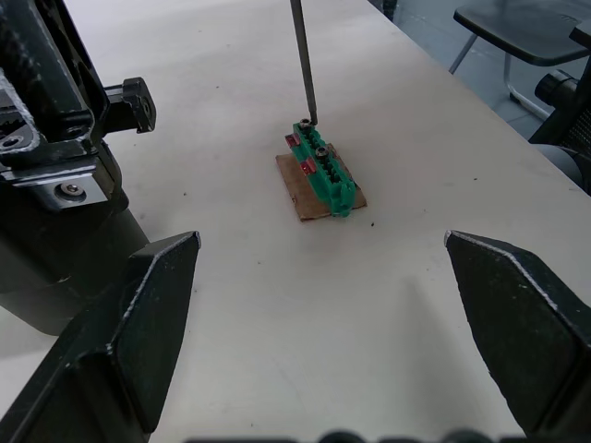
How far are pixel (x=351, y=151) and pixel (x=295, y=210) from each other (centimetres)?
4.2 centimetres

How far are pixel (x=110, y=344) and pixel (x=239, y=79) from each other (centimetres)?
18.9 centimetres

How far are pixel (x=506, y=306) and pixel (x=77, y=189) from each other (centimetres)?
9.5 centimetres

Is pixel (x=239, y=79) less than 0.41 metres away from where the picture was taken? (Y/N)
Y

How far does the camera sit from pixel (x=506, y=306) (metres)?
0.074 metres

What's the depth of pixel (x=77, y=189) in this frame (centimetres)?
8.1 centimetres

